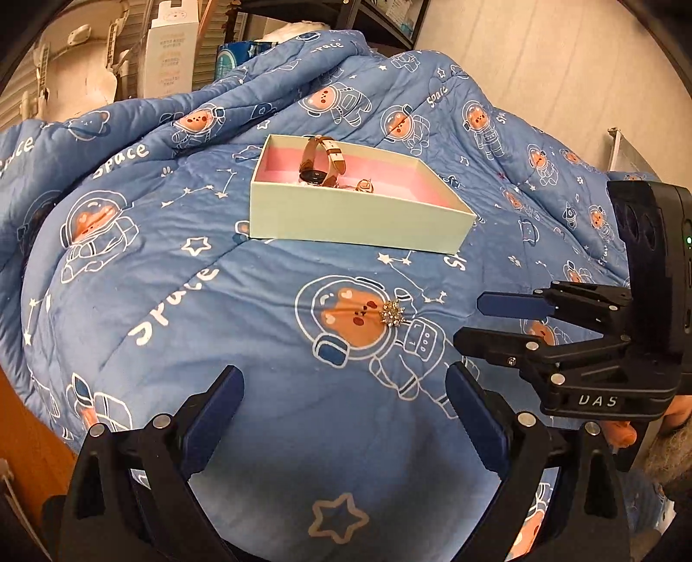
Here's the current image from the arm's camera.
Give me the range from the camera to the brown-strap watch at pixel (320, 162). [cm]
29.5

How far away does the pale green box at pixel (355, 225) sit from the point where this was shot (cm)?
20.9

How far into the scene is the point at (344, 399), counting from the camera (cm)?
12.6

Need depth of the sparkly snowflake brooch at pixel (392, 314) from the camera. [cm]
17.5

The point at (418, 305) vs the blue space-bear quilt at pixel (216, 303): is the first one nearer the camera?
no

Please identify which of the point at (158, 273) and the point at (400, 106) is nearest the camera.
point at (158, 273)

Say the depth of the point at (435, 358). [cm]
15.9

